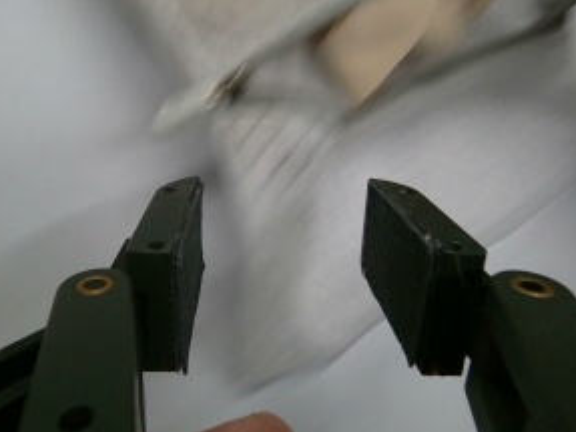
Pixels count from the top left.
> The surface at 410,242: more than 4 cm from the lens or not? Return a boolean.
True
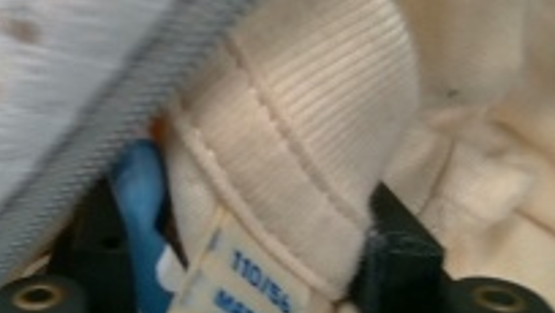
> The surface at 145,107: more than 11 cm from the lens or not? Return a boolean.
False
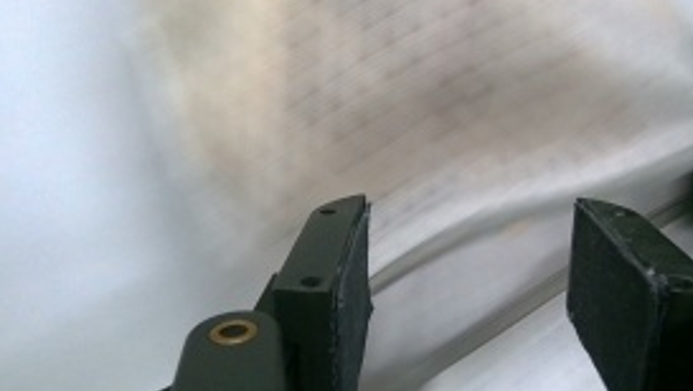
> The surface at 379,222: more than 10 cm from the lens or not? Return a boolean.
True
